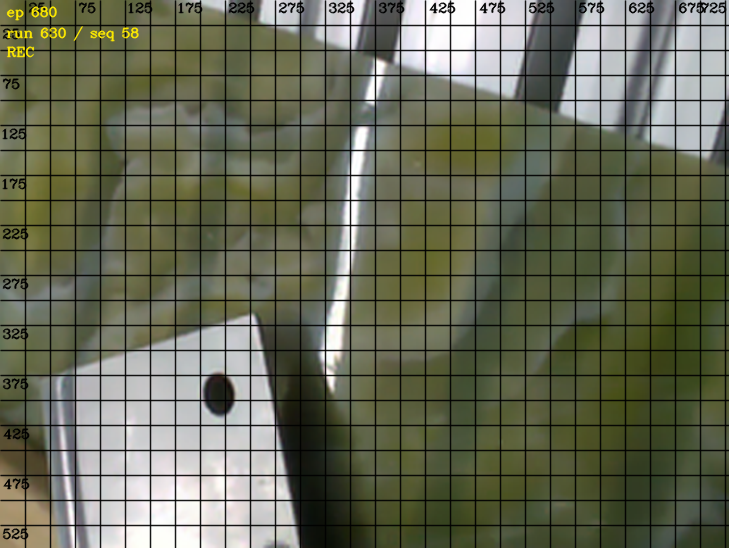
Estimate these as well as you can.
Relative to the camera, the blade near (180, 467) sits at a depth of 11 in.
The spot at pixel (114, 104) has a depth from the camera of 12 in.
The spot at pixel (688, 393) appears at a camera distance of 9 in.
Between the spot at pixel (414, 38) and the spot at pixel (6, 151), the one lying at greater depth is the spot at pixel (6, 151).
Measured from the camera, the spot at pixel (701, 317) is 8 in away.
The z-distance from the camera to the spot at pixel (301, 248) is 11 in.
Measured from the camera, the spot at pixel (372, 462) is 10 in away.
